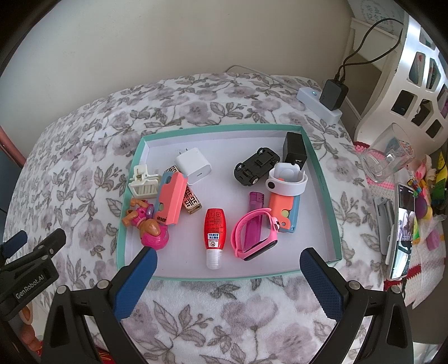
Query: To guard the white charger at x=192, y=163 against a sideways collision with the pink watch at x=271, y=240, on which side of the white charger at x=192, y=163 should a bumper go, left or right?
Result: right
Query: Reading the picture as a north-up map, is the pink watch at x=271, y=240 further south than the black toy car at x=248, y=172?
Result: yes
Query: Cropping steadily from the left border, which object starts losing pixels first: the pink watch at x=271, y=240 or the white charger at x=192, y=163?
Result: the white charger
